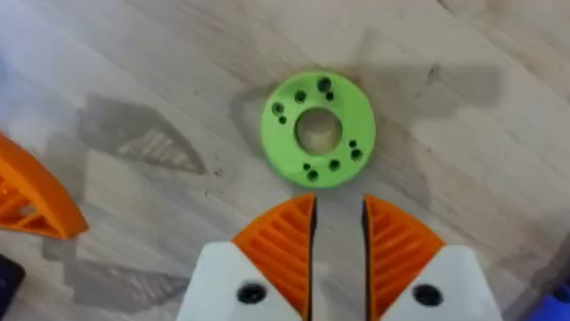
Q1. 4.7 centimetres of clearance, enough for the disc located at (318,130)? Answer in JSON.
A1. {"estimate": false}

